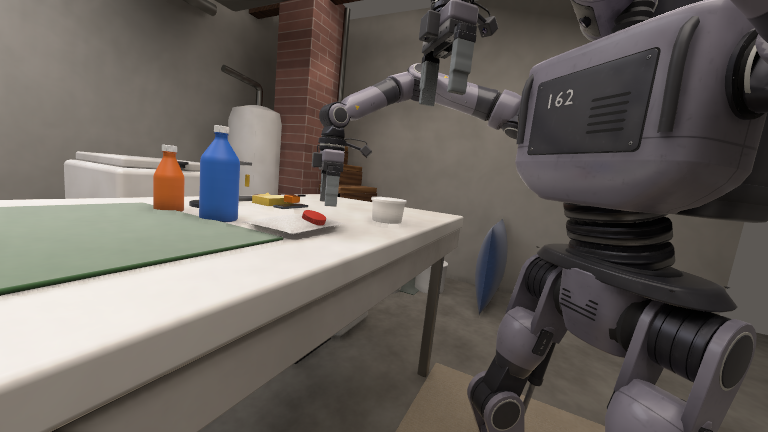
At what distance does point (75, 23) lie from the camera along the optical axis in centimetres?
202.5

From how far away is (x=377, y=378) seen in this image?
1.511m

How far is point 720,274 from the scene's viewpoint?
88.54 inches

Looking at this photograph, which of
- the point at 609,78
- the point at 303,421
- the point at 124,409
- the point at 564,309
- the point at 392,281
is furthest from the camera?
the point at 303,421

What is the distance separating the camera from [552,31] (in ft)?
8.544

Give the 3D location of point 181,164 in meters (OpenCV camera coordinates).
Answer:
(-1.137, -0.289, 1.707)

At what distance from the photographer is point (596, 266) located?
1.955 ft

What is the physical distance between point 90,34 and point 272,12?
1.528 metres

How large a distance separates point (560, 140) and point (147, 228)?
0.829 m

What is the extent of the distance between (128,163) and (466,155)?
2588 mm

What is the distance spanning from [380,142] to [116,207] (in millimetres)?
2828

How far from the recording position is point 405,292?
2.643 metres

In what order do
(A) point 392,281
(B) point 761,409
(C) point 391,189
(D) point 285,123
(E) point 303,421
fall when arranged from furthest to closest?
(C) point 391,189 → (D) point 285,123 → (B) point 761,409 → (E) point 303,421 → (A) point 392,281

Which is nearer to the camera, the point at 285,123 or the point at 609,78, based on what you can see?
the point at 609,78

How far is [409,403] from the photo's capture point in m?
1.367

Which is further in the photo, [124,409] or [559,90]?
[559,90]

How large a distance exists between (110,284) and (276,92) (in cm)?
281.2

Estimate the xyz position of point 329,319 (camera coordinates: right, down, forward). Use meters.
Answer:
(-0.103, 0.195, 0.574)

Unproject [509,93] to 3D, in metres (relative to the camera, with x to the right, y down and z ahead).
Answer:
(0.324, -0.316, 0.784)

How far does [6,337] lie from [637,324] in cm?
83.0

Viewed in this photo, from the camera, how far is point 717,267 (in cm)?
225.3

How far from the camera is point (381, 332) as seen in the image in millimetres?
1952

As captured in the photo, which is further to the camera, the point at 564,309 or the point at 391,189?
the point at 391,189
